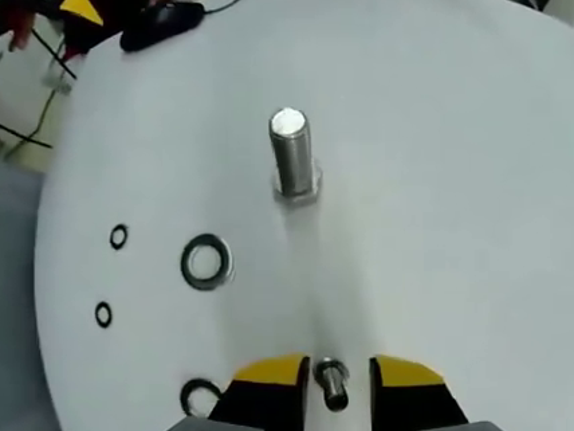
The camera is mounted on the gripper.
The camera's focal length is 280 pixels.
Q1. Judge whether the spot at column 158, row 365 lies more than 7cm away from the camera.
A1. yes

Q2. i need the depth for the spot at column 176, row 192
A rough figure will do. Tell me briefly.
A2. The camera is separated from the spot at column 176, row 192 by 19cm.

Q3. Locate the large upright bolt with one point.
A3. column 291, row 152

